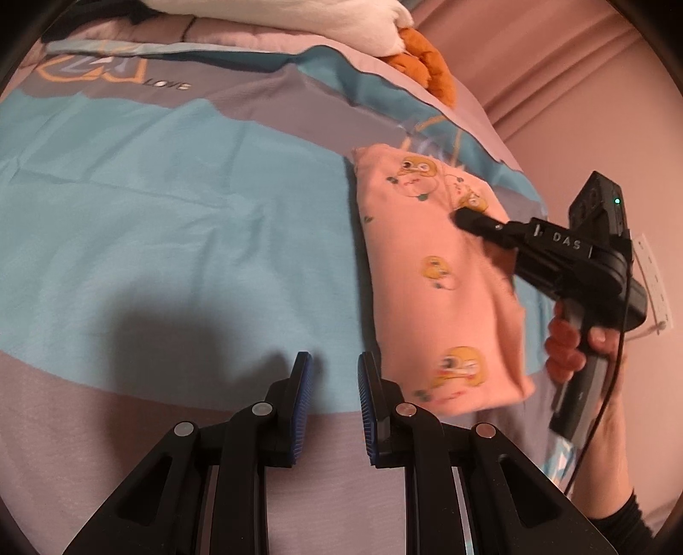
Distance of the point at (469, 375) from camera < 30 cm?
yes
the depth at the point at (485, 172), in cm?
44.7 cm
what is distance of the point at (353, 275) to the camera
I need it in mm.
203 mm
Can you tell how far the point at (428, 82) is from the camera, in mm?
466 mm
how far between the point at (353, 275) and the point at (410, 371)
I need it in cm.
9.1 cm
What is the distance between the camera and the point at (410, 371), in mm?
139 mm
